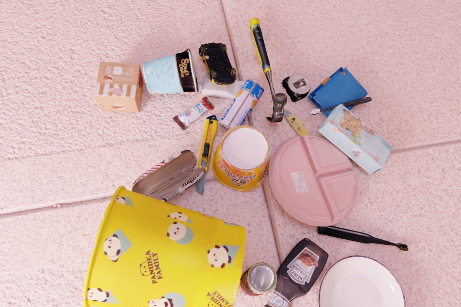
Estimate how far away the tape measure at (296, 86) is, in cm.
102.5
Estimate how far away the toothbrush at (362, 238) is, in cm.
90.2
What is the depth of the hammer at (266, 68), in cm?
100.3
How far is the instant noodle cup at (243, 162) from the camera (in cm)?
89.8
